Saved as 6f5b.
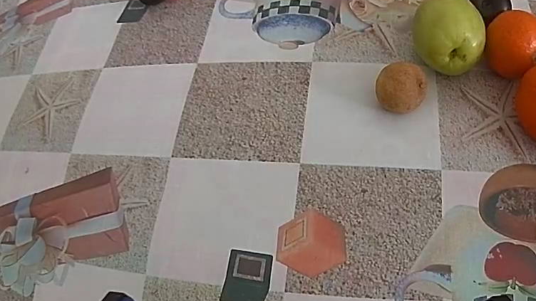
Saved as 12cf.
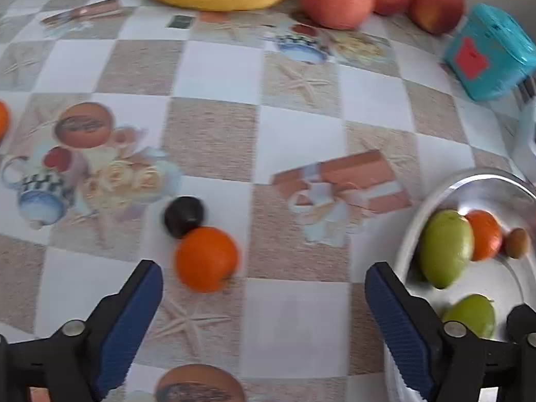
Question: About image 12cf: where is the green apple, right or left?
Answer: right

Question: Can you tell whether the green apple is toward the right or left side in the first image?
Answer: right

